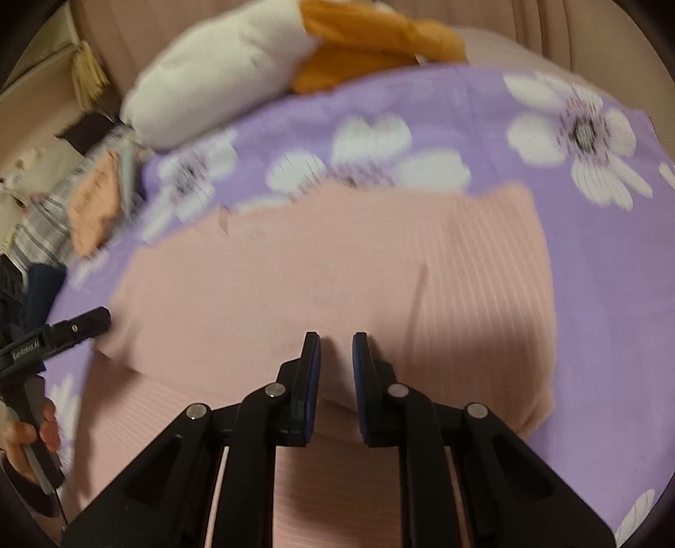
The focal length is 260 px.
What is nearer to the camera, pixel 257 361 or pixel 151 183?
pixel 257 361

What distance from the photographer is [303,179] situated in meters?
0.251

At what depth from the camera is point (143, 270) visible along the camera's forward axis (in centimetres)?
25.0

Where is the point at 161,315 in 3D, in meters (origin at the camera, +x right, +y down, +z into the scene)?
(-0.160, 0.037, 0.192)

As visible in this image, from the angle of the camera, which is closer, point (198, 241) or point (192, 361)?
point (192, 361)

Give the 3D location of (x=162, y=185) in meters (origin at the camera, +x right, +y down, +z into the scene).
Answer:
(-0.330, -0.168, 0.380)

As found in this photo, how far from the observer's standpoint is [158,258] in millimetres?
252

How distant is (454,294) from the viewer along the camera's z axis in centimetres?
13.1

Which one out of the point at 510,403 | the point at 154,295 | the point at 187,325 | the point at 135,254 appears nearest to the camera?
the point at 510,403

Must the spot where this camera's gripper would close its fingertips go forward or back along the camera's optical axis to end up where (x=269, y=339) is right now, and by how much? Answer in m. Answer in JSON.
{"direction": "forward", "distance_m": 0.023}

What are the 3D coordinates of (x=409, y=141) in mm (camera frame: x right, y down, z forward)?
(73, -141, 237)

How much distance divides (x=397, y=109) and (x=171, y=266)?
11.49 inches

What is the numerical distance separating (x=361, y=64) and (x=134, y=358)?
0.407 metres

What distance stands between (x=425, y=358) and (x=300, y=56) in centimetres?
34.6

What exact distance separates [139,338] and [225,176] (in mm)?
238

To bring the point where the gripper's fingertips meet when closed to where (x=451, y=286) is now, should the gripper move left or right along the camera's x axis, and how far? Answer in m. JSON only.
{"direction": "right", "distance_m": 0.062}

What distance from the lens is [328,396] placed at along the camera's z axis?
12.0 centimetres

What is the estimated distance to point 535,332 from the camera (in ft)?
0.323

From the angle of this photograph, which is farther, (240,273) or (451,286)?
(240,273)

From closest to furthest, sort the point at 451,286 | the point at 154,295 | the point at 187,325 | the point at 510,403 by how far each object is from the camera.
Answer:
1. the point at 510,403
2. the point at 451,286
3. the point at 187,325
4. the point at 154,295

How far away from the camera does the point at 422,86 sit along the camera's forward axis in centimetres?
21.2

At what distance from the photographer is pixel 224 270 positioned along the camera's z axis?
0.671 feet

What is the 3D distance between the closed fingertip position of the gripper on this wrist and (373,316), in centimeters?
2.6

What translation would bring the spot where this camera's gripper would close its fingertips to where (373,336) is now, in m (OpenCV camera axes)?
(0.017, -0.004, 0.005)

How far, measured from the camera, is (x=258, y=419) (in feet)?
0.213

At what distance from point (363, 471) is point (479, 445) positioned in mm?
66

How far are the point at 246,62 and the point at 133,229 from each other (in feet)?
1.145
